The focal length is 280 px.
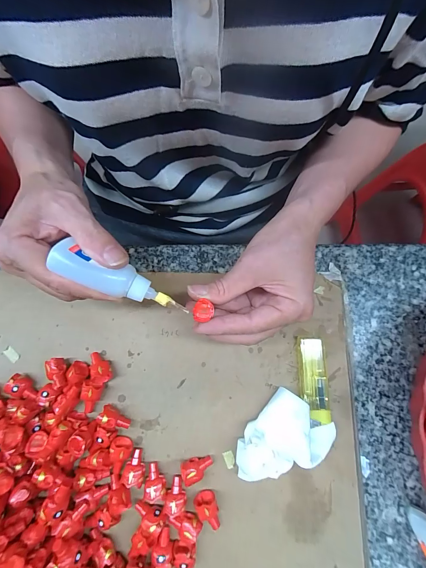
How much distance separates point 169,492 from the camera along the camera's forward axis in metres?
0.219

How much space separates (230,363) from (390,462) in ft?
0.513

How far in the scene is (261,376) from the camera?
0.801 feet

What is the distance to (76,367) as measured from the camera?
0.775ft

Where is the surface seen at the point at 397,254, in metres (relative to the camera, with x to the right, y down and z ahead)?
(0.179, -0.029, 0.273)

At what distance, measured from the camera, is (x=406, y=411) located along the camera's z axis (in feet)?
0.796

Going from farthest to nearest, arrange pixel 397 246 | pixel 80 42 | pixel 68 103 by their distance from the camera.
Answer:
pixel 397 246, pixel 68 103, pixel 80 42

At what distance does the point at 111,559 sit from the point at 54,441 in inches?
3.77

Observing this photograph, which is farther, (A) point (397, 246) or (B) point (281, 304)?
(A) point (397, 246)

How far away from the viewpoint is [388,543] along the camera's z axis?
223mm

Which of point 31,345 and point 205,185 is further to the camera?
point 205,185

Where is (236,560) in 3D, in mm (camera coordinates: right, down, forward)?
(18, 212, 215)

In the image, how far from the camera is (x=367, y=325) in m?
0.259

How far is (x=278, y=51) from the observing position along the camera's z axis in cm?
16.6

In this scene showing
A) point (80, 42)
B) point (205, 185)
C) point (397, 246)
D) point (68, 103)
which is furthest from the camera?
point (205, 185)

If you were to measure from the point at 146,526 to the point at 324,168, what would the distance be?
1.071 ft

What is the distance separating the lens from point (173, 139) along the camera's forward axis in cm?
24.0

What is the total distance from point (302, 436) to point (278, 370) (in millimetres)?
53

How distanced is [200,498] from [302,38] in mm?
320

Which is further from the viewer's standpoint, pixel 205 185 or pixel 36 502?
pixel 205 185

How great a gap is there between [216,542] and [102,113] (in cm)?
33.6

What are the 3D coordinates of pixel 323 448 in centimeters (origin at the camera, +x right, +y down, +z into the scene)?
(8.6, 12.8, 21.9)

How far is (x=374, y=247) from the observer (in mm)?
275
